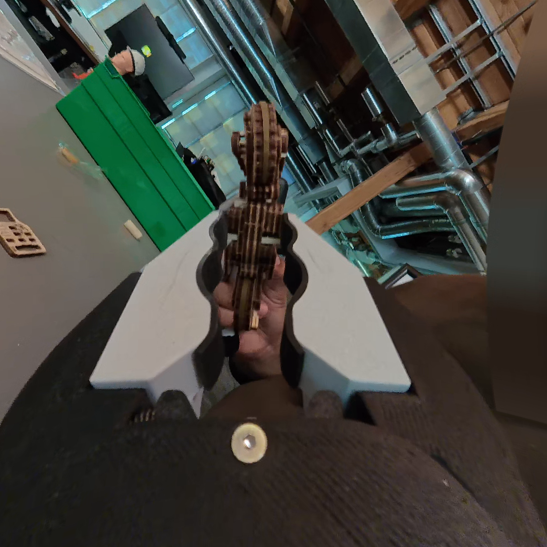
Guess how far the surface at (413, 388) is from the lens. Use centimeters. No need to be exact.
Looking through the camera, the surface at (413, 388) is about 7 cm away.
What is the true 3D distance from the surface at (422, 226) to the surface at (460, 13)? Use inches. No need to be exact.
From the surface at (422, 226) to the surface at (460, 13) it is 75 in.
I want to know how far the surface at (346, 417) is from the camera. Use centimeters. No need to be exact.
The camera is separated from the surface at (346, 417) by 7 cm.
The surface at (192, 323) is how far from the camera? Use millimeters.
The camera sees the surface at (192, 323) at a depth of 78 mm.
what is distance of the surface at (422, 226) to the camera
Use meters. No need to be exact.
From where the picture was taken, the surface at (422, 226) is about 3.26 m away.
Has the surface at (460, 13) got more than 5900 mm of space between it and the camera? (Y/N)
N
